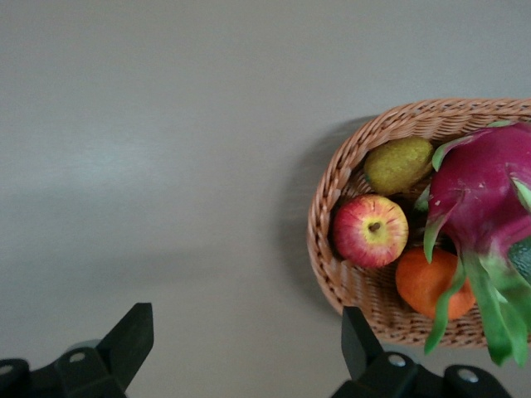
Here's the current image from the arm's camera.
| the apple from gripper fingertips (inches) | 7.1 |
